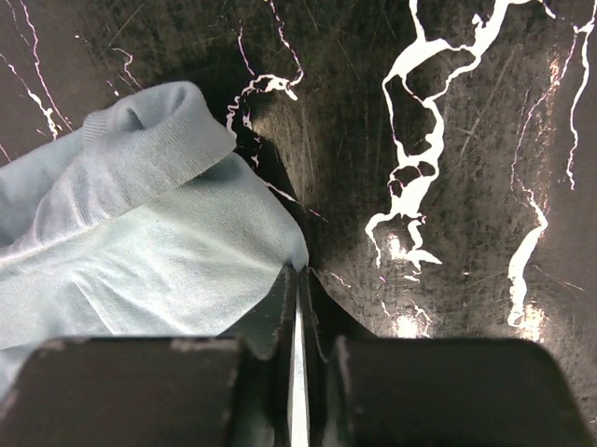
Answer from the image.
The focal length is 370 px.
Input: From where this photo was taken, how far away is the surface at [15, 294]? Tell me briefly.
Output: Its depth is about 17.5 centimetres.
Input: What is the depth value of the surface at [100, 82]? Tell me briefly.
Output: Roughly 12.1 centimetres from the viewpoint.
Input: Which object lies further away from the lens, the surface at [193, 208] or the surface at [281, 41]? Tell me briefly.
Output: It's the surface at [193, 208].
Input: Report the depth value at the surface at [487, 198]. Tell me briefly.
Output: 12.5 centimetres from the camera.
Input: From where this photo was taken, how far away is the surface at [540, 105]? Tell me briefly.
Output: 10.8 centimetres from the camera.
